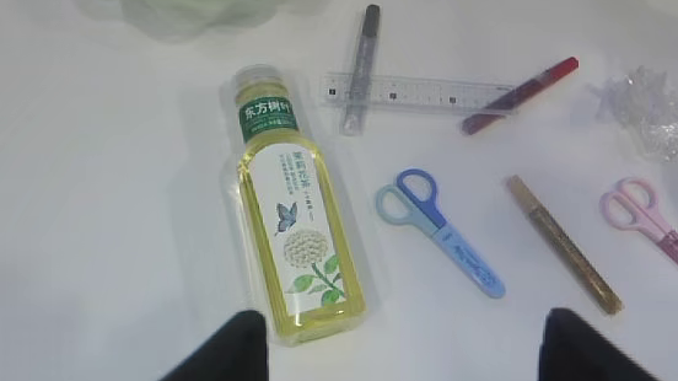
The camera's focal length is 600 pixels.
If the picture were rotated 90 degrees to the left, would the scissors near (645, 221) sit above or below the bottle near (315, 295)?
above
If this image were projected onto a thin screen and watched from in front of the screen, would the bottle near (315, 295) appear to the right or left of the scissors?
left
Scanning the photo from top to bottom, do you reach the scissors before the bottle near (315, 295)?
yes
